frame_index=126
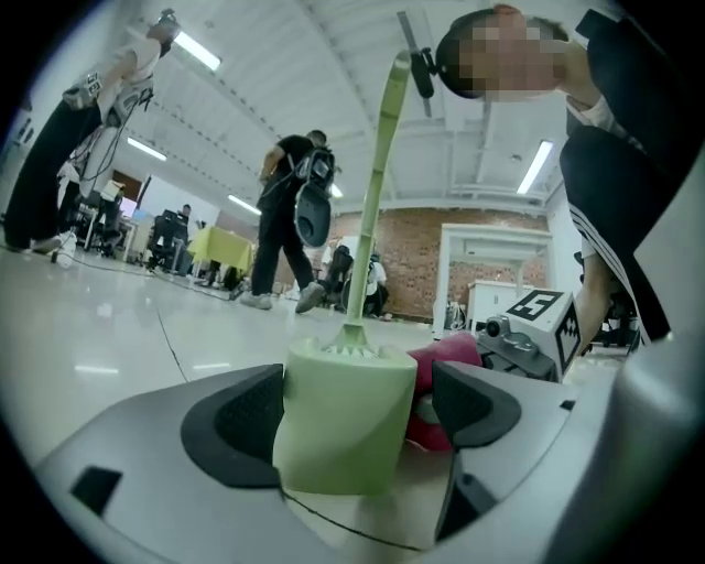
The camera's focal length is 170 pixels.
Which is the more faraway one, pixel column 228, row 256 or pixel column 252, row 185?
pixel column 252, row 185
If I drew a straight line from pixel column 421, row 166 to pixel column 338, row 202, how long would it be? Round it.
2.4m
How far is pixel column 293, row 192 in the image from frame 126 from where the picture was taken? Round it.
1.0m
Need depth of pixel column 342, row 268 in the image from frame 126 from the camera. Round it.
2.8m
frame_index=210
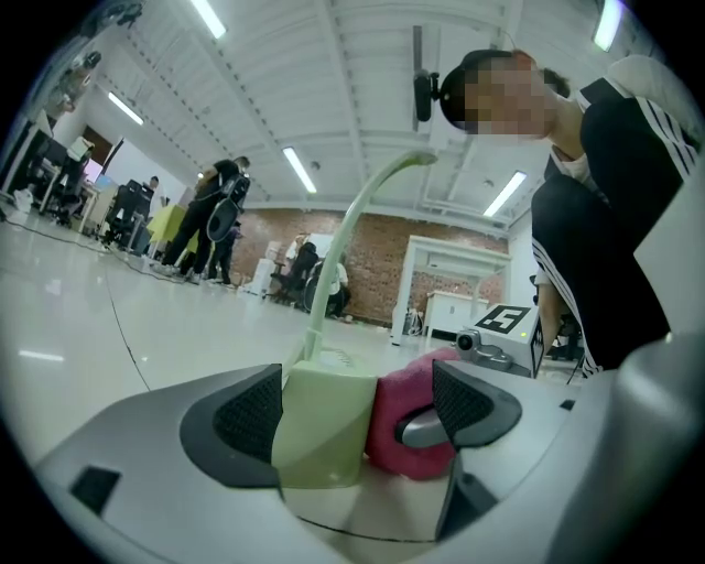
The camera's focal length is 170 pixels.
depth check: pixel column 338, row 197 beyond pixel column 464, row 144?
yep
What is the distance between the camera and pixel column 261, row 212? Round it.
4.3m
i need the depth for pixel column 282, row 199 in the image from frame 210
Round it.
4.2m
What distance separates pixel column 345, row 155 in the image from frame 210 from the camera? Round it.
2.7m
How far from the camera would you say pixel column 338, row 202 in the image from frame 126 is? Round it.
4.3m
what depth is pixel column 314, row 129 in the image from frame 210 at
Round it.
2.2m
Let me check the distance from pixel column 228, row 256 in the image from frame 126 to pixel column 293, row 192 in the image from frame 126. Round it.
1.4m
